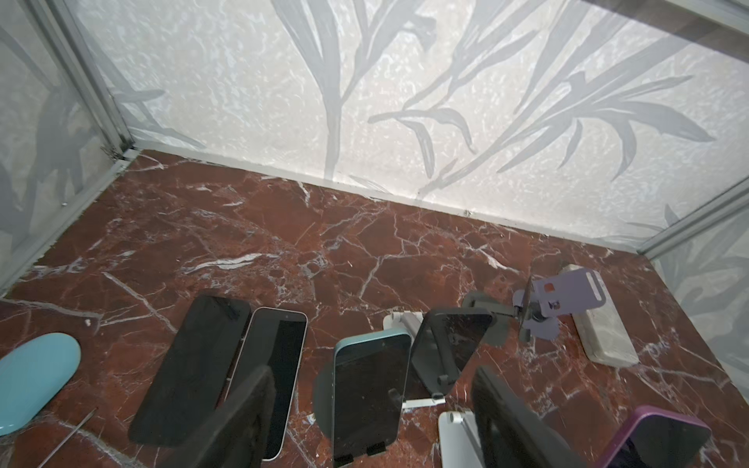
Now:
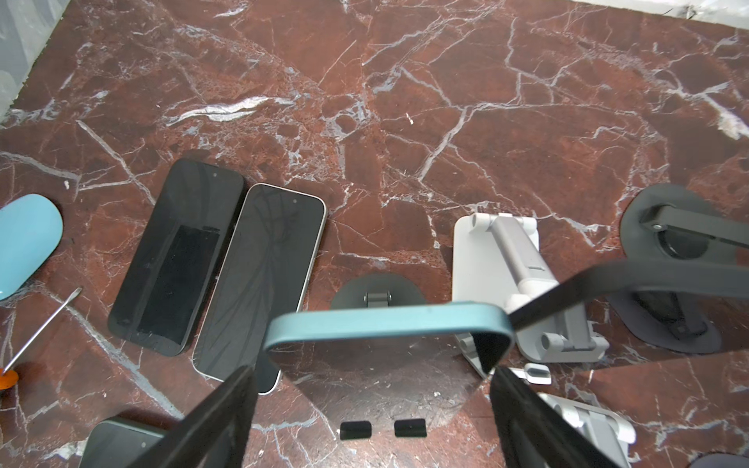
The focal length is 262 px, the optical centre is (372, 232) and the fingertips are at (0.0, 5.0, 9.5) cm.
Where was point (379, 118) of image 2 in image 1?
[333, 264]
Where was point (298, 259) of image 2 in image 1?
[290, 356]
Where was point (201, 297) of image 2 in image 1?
[217, 397]
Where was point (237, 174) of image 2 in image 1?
[244, 302]
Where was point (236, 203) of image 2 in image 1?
[245, 322]
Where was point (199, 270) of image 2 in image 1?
[216, 374]
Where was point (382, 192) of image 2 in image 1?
[339, 306]
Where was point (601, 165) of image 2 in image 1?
[447, 283]
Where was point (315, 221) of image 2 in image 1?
[301, 328]
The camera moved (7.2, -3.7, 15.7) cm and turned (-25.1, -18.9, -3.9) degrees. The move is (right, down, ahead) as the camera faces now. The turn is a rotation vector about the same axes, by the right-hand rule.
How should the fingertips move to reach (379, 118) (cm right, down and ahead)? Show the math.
Same point in image 1: (333, 264)
Lens distortion: small
Without the rotation = (333, 264) rotated by (25.1, 18.9, 3.9) degrees = (424, 145)
Shift in x = 424 - 379 = 45 px
Pixels from centre = 424 - 372 = 52 px
Depth = (focal length * move right - pixels from centre * move ahead) / shift = (262 * 7.2 - 52 * 15.7) / 45 = (1886.4 - 816.4) / 45 = 1070 / 45 = 23.8 cm
Right of the camera ~ 0.6 cm
Down from the camera ~ -9.7 cm
Offset = (right, down, depth) - fingertips = (0.6, -9.7, 23.8) - (0.0, 5.0, 9.5) = (0.6, -14.7, 14.3) cm
If I closed now, would that point be between the fingertips? no
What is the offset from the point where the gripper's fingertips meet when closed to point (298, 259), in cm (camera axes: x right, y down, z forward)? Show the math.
Same point in image 1: (290, 356)
Lens distortion: small
Without the rotation = (290, 356) rotated by (25.1, 18.9, 3.9) degrees = (380, 228)
Shift in x = 380 - 298 = 82 px
Pixels from centre = 380 - 372 = 8 px
Depth = (focal length * move right - pixels from centre * move ahead) / shift = (262 * 7.2 - 8 * 15.7) / 82 = (1886.4 - 125.6) / 82 = 1760.8 / 82 = 21.5 cm
Right of the camera ~ -6.1 cm
Down from the camera ~ 2.0 cm
Offset = (right, down, depth) - fingertips = (-6.1, 2.0, 21.5) - (0.0, 5.0, 9.5) = (-6.1, -3.0, 12.0) cm
If I closed now, would that point be between the fingertips? no
